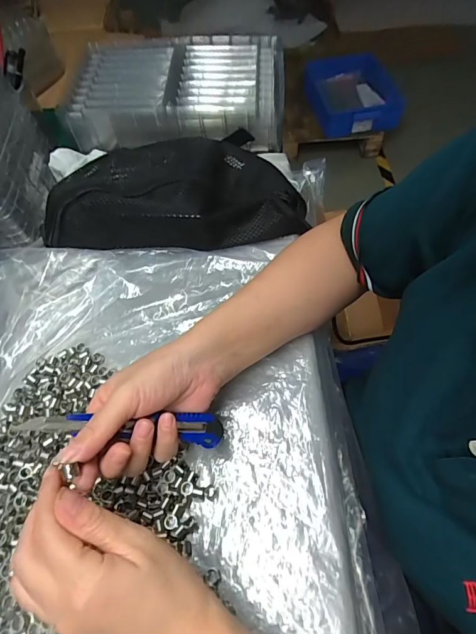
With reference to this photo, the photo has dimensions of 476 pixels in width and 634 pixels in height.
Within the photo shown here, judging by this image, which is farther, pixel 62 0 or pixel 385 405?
pixel 62 0

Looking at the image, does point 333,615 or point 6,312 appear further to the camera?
point 6,312

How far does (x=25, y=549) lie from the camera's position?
217 millimetres

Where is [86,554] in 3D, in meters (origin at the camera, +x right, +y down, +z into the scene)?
(-0.082, 0.129, 0.210)

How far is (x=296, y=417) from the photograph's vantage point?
339 mm

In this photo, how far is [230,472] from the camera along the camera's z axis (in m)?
0.33

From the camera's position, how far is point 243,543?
296 mm

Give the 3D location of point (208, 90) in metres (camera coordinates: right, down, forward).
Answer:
(-0.037, -0.290, 0.495)

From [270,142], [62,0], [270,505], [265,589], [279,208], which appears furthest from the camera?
[62,0]

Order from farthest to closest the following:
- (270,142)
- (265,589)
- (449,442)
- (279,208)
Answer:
(270,142)
(279,208)
(265,589)
(449,442)

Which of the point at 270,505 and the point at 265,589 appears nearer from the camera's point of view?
the point at 265,589

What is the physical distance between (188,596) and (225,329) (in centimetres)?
17.4

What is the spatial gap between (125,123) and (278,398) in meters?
0.39

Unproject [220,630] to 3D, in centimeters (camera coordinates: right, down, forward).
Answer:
(-1.0, 17.5, 21.6)

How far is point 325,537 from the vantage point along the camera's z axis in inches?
11.46

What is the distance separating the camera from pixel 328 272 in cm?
35.0

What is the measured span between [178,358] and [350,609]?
8.30 inches

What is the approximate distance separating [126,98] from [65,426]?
0.43 metres

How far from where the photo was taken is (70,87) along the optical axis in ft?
1.78

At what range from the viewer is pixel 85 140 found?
513mm

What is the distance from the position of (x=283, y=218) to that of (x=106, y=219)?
18.9 centimetres

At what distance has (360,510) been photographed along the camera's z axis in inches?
13.24

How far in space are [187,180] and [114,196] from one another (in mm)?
77
